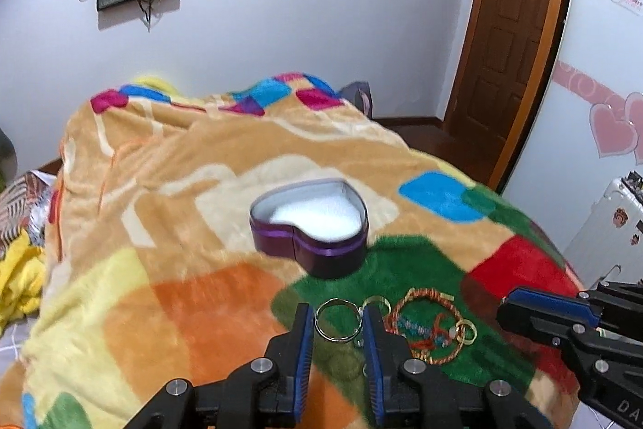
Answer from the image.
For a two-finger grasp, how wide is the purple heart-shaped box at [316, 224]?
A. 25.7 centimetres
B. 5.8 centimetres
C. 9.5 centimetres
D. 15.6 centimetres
C

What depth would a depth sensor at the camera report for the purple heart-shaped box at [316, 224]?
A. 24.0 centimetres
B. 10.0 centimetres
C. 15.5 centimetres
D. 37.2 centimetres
A

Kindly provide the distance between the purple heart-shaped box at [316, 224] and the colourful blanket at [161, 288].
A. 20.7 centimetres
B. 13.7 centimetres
B

